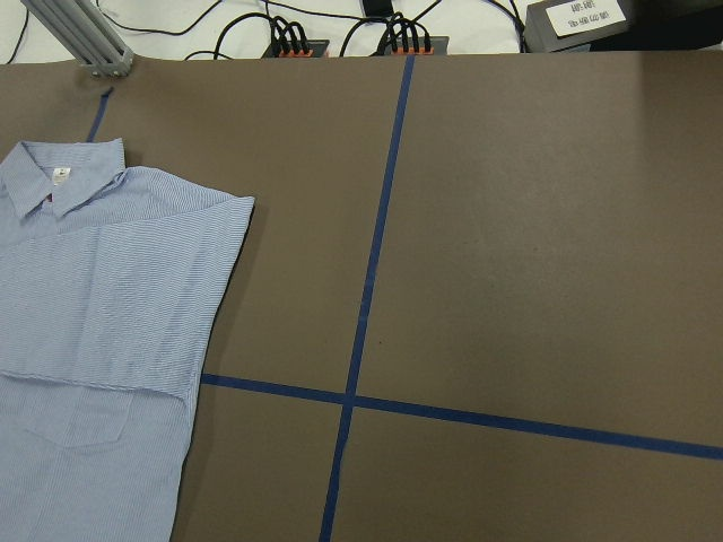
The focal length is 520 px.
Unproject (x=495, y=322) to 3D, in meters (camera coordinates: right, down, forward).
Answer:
(0.122, 0.049, 0.483)

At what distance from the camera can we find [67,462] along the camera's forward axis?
516mm

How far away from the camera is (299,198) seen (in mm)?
574

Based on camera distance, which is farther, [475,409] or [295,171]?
[295,171]

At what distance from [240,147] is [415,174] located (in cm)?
21.4

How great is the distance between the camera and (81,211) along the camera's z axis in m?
0.628

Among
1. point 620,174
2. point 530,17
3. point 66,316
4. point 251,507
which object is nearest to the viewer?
point 251,507

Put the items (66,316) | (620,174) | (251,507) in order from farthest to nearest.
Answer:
1. (66,316)
2. (620,174)
3. (251,507)

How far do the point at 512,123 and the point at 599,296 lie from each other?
0.204 meters

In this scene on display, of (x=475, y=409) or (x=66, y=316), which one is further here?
(x=66, y=316)

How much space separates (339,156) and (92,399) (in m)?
0.365

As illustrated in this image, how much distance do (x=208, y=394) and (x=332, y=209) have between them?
22.8 centimetres

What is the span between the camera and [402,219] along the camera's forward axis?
54.0 centimetres

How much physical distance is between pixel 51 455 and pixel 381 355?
347 mm

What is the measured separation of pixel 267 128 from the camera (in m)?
0.618

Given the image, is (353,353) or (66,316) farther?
(66,316)

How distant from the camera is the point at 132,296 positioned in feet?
1.869

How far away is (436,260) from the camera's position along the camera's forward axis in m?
0.516

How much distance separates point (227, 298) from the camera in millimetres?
549

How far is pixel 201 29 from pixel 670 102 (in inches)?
27.47

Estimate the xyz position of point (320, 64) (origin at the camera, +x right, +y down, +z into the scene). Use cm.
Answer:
(-5.2, -24.9, 63.5)

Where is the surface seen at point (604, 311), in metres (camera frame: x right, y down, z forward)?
(0.216, 0.037, 0.466)

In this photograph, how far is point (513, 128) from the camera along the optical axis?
0.550 metres
